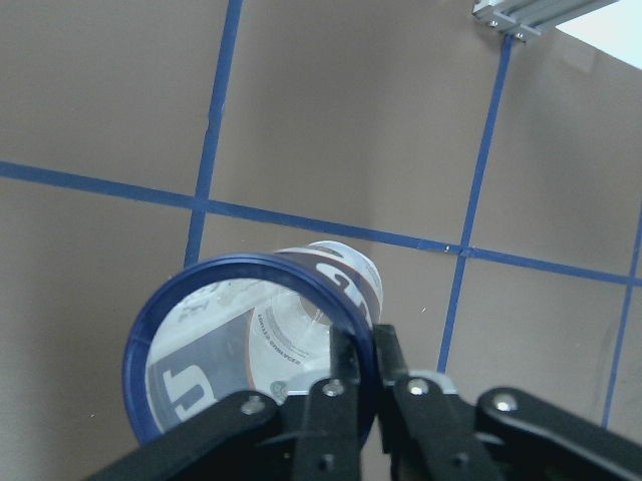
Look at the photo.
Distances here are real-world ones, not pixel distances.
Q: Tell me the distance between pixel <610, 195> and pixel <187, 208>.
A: 0.448 metres.
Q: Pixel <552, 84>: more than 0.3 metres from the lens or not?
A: Yes.
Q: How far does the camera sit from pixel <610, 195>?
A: 0.514 metres.
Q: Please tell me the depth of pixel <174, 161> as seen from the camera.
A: 0.330 metres.
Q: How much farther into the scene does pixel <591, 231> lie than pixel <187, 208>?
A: 0.170 metres.
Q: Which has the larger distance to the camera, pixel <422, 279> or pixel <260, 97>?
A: Pixel <422, 279>.
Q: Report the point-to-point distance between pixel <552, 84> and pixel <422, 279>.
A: 0.237 metres.
